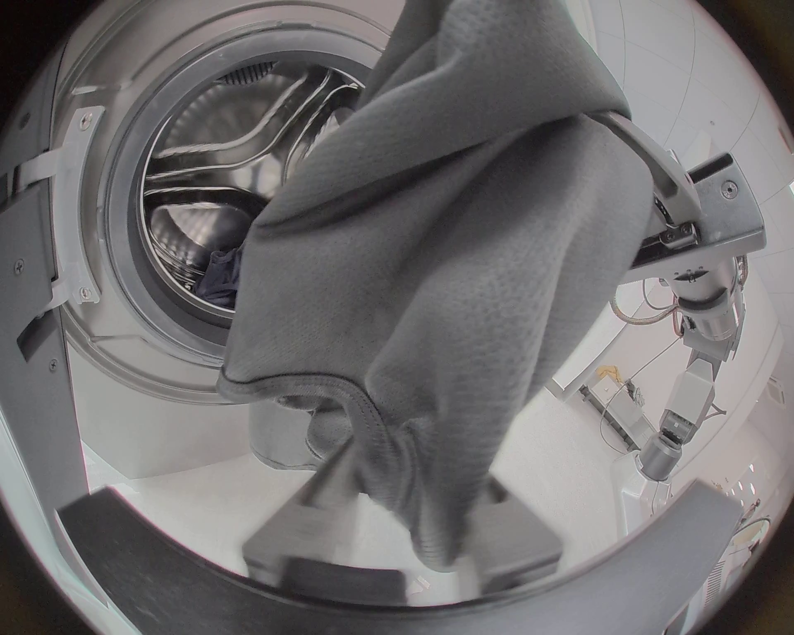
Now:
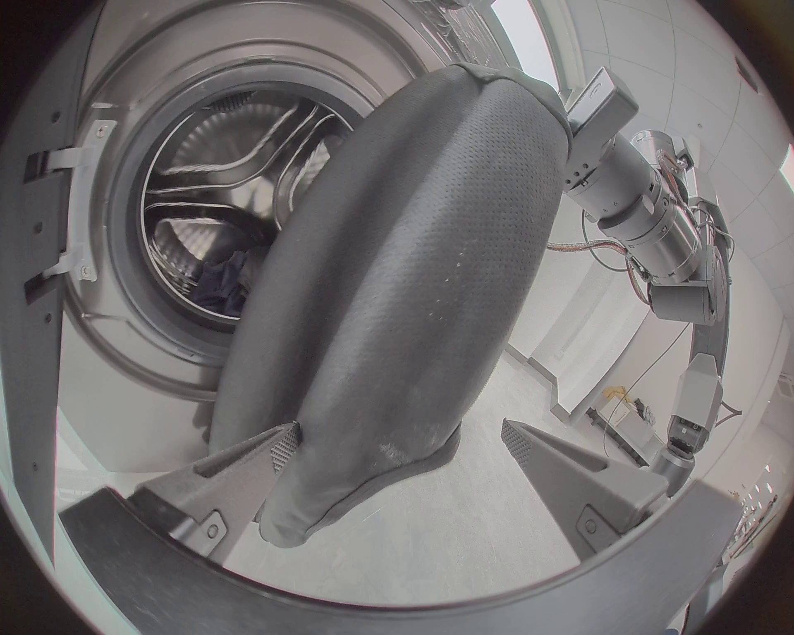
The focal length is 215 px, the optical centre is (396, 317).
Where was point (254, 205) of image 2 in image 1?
[258, 184]
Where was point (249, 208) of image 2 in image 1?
[253, 189]
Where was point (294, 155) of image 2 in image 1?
[303, 131]
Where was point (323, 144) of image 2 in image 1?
[333, 117]
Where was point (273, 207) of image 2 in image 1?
[281, 187]
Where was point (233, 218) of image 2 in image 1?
[236, 200]
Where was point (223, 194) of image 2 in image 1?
[223, 174]
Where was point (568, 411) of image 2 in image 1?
[562, 387]
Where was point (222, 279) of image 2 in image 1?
[232, 270]
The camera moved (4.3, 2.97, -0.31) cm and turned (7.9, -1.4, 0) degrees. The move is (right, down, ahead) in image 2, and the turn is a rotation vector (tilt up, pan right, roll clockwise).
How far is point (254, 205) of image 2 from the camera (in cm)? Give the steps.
Same point in image 1: (258, 184)
Lens distortion: too large to triangulate
Depth: about 35.1 cm
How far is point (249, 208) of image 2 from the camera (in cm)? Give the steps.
Same point in image 1: (253, 189)
Lens distortion: too large to triangulate
Depth: about 35.0 cm
